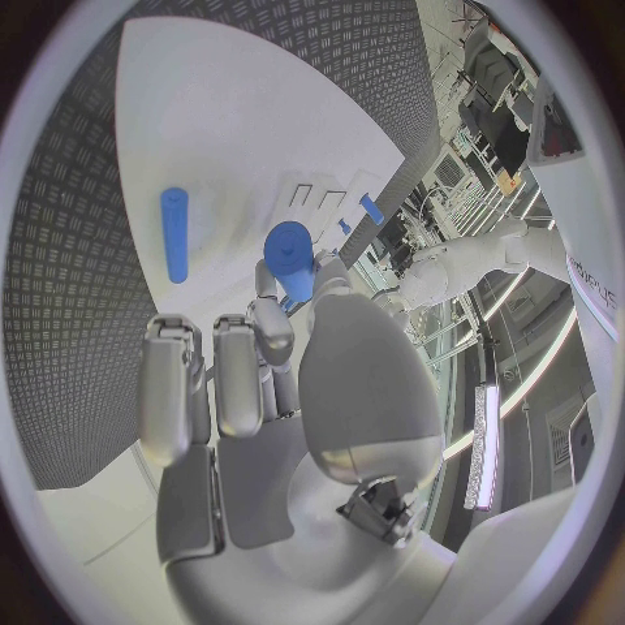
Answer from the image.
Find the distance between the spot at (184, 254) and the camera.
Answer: The distance from the camera to the spot at (184, 254) is 8.9cm.
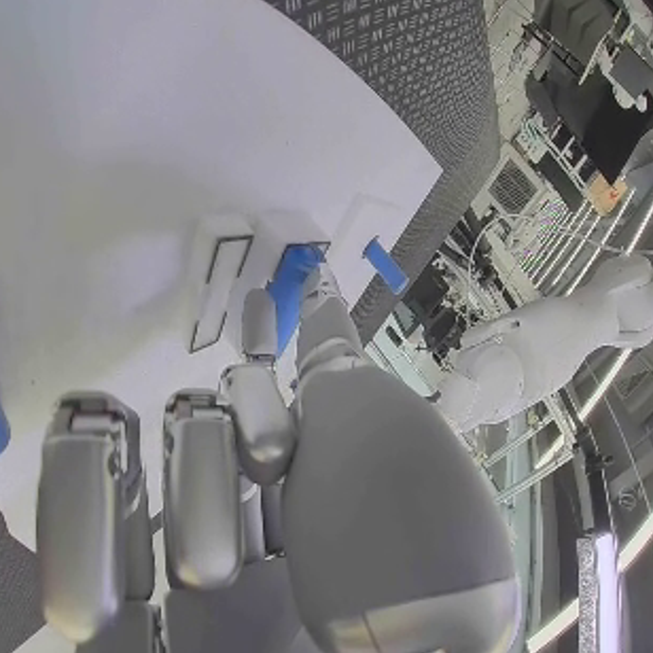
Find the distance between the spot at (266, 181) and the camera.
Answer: The distance from the camera to the spot at (266, 181) is 12.1cm.
